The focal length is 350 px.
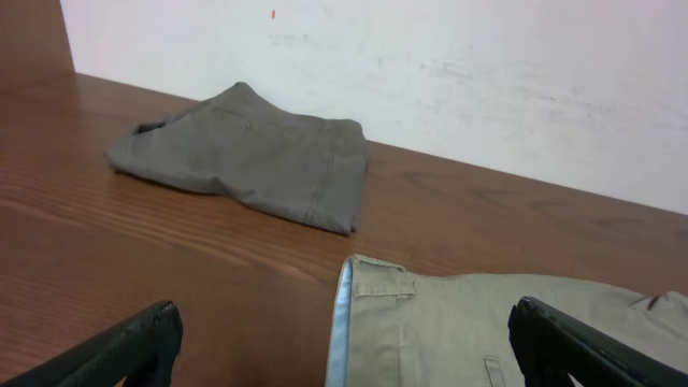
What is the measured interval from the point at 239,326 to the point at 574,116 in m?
0.561

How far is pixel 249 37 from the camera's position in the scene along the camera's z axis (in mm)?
530

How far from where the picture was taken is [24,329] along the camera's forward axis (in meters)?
0.233

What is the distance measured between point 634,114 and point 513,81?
196mm

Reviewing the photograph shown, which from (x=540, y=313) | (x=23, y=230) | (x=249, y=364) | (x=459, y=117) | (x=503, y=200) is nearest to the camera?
(x=540, y=313)

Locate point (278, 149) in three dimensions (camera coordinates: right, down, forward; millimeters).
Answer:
(-84, -55, 437)

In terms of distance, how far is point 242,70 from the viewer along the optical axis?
1.834 feet

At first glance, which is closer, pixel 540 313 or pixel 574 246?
pixel 540 313

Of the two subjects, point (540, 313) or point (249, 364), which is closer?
point (540, 313)

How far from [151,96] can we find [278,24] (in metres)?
0.256

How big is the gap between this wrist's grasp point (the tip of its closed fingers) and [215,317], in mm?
210

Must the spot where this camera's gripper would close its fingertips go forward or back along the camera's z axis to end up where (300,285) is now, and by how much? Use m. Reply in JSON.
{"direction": "forward", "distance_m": 0.217}

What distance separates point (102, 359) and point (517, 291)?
0.359 meters

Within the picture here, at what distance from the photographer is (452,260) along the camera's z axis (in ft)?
1.252

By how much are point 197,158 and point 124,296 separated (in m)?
0.178

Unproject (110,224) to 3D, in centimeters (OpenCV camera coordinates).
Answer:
(-22.4, 2.8, 32.8)

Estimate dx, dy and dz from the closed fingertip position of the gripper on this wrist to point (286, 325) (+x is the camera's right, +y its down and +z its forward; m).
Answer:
(-0.047, 0.070, 0.181)

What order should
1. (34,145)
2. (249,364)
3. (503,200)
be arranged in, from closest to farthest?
1. (249,364)
2. (34,145)
3. (503,200)

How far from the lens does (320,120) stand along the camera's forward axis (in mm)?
542

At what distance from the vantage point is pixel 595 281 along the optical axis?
402 mm

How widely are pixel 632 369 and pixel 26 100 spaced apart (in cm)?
68.8

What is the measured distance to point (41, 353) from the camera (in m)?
0.223

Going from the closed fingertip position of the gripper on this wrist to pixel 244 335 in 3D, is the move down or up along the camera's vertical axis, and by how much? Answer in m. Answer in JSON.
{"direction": "down", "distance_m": 0.073}

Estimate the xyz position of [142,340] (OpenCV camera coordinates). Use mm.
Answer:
(-46, 33, 78)

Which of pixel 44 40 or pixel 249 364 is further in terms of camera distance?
pixel 44 40

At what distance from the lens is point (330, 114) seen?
1.908 ft

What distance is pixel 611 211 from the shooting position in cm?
56.6
